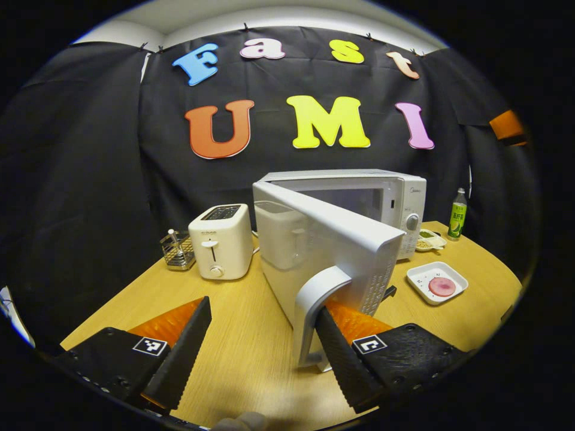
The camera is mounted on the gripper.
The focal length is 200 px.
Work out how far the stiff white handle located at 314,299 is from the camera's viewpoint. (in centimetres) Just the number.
11.9
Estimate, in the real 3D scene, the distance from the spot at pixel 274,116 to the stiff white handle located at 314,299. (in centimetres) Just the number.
78.4
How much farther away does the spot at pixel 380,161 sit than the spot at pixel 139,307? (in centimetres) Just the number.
50.3
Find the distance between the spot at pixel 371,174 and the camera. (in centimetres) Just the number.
40.8
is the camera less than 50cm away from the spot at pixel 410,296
Yes
